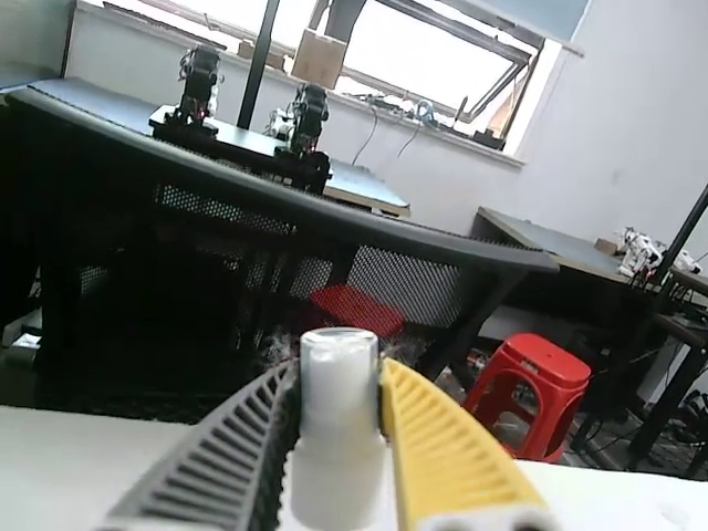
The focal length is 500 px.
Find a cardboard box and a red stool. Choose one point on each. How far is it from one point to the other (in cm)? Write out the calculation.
Cardboard box: pixel (318, 63), depth ≈ 195.7 cm
Red stool: pixel (527, 358), depth ≈ 163.3 cm
Gap across the image ≈ 130.2 cm
Depth gap = 195.7 − 163.3 = 32.4 cm
Total distance = √(gap across the image² + depth gap²) = √(130.2² + 32.4²) = 134.2 cm
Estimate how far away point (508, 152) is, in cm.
236.5
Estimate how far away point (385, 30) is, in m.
2.163
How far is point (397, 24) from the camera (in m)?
2.160
